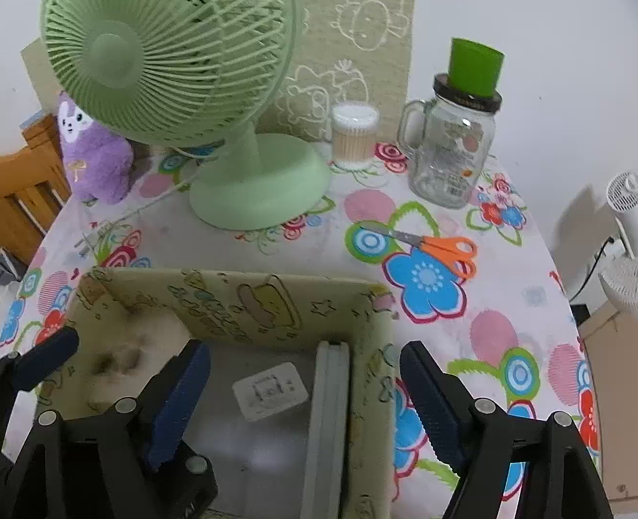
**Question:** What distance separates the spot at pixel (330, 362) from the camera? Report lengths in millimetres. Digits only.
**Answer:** 173

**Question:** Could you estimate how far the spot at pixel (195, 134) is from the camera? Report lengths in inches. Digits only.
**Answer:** 7.8

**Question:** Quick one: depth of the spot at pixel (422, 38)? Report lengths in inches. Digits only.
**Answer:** 11.2

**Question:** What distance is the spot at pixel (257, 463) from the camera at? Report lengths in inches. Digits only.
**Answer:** 6.6

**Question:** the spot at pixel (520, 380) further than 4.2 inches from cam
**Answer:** Yes.

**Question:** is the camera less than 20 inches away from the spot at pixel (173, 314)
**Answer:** Yes.

